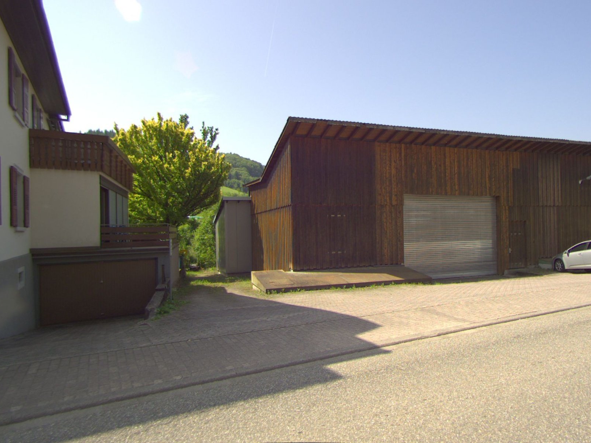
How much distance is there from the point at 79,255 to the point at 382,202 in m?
13.0

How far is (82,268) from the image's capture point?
1309cm

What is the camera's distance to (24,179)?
1215 cm

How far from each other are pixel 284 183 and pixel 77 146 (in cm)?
817

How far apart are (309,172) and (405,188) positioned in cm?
515

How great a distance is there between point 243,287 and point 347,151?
7.67 metres

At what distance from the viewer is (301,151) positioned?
16532mm

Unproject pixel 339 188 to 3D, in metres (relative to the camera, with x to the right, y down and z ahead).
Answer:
(2.06, -1.51, 17.06)

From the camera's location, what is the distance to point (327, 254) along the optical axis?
1687 centimetres

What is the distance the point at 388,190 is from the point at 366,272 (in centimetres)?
447

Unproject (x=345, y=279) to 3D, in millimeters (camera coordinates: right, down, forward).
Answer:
(2032, 2252, 14634)

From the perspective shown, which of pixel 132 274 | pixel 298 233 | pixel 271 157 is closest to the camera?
pixel 132 274

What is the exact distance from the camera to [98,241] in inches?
527

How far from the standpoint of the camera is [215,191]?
90.8 ft

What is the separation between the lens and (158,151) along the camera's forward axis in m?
24.4

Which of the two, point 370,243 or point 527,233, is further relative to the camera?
point 527,233

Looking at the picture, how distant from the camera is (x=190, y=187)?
2352cm

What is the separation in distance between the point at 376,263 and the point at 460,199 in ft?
20.9

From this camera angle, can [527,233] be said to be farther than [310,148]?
Yes

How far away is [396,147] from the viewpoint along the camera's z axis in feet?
59.2

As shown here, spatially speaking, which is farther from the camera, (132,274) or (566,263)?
(566,263)

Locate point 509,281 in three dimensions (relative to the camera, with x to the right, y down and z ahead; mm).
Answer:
(7095, 1916, 11797)

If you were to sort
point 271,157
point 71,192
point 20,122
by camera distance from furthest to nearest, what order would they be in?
point 271,157
point 71,192
point 20,122
